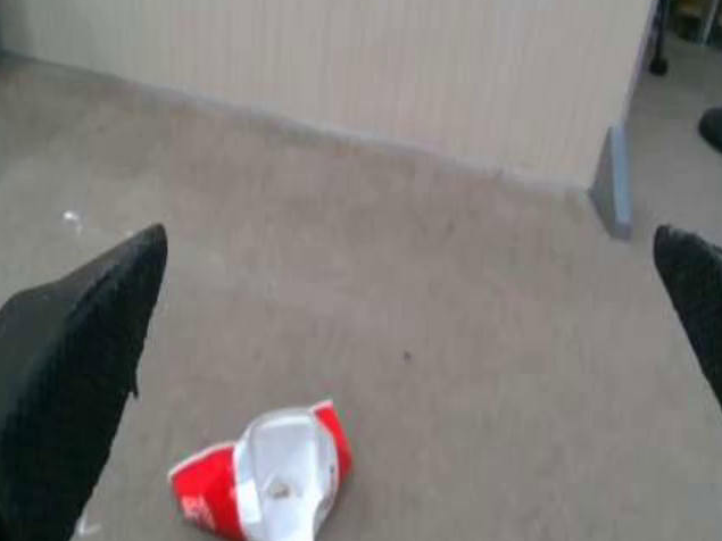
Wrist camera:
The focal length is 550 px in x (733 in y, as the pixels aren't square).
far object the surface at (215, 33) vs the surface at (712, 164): surface at (712, 164)
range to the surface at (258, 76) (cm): 111.3
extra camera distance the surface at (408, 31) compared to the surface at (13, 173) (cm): 19.6
